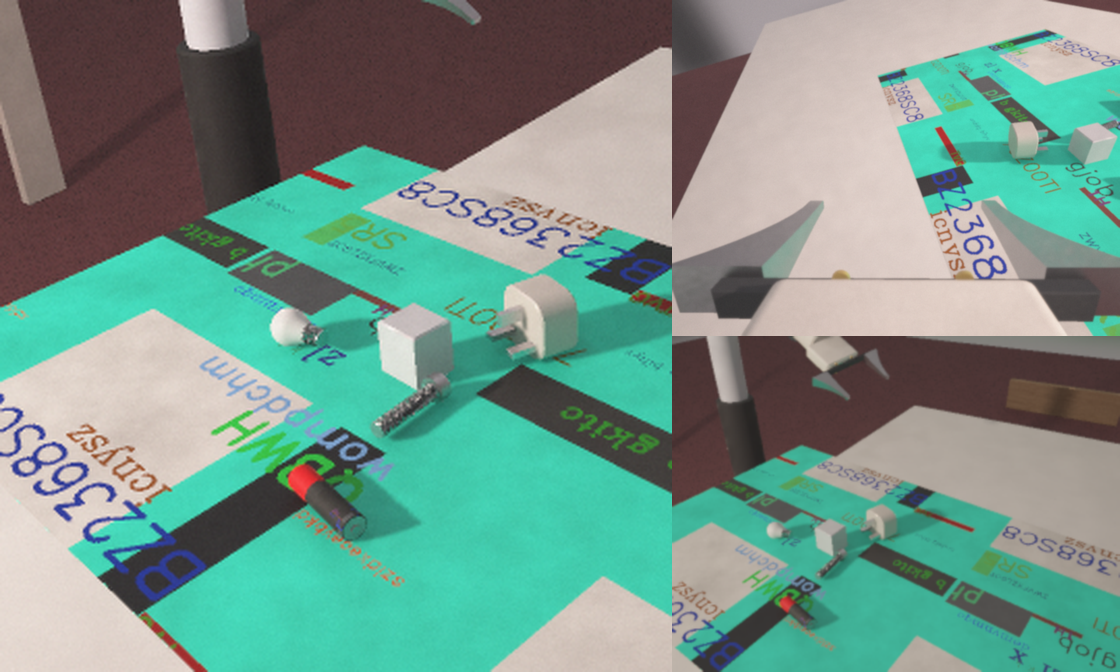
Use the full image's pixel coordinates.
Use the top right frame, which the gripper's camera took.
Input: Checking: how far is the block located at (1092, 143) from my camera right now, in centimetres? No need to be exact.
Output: Roughly 29 cm from the viewpoint.
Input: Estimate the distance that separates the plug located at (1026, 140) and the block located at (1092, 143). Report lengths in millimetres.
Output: I get 67 mm.
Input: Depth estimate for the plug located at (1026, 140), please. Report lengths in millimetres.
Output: Estimated at 314 mm.
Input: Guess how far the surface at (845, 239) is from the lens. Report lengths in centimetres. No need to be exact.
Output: Estimated at 30 cm.
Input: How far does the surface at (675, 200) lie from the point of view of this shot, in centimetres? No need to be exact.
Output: I'd estimate 160 cm.
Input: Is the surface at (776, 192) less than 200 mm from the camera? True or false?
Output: False
